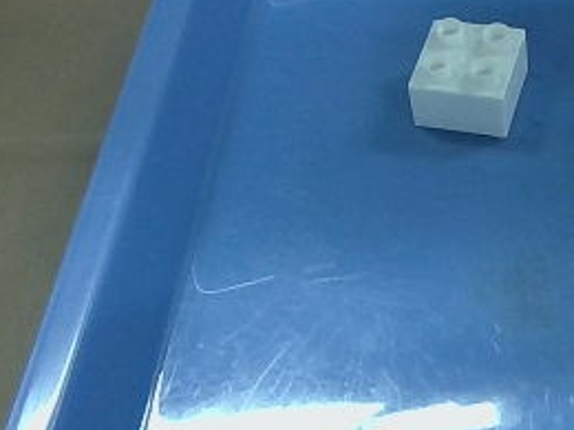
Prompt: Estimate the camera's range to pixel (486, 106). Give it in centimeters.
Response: 30.9 centimeters

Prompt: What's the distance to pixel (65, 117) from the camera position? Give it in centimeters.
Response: 37.4 centimeters

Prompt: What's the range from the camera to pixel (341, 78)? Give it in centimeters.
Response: 35.4 centimeters

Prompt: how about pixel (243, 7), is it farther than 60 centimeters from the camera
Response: Nope

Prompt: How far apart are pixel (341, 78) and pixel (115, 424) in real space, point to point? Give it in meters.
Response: 0.141 meters

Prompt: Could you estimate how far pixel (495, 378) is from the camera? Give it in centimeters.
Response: 27.1 centimeters

